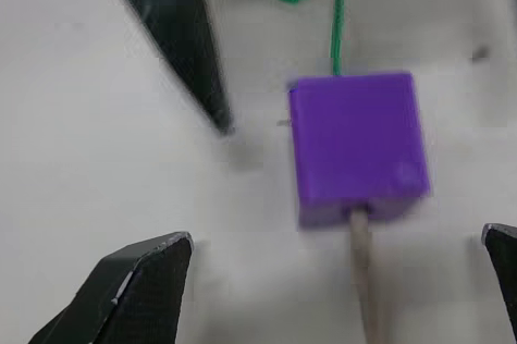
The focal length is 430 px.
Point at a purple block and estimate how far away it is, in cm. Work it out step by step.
Position in the image: (355, 124)
Endpoints: (353, 76), (364, 206)
Size in pixels = √((364 − 353)² + (206 − 76)²) = 130 px
Real size ≈ 2.9 cm
Distance from the camera = focal length × real size / size in pixels = 430 × 2.9 / 130 = 9.6 cm
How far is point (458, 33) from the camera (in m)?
0.118
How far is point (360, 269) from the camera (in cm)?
10.4
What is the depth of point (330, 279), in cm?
10.5
